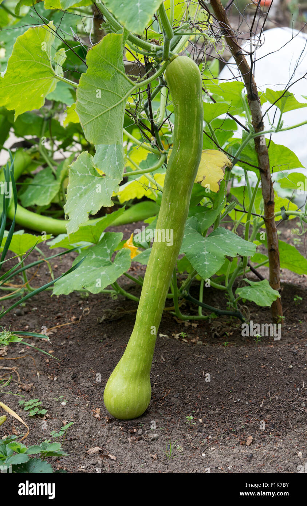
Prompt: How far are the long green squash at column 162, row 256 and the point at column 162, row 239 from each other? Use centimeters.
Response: 3.1 centimeters

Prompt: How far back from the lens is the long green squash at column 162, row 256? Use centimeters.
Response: 114.0 centimeters

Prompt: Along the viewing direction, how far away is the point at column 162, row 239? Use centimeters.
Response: 113.4 centimeters

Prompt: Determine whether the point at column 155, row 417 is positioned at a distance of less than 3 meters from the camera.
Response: Yep

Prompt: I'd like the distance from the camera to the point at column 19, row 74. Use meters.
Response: 1.188 meters

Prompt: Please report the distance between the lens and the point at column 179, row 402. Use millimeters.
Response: 1235 millimeters

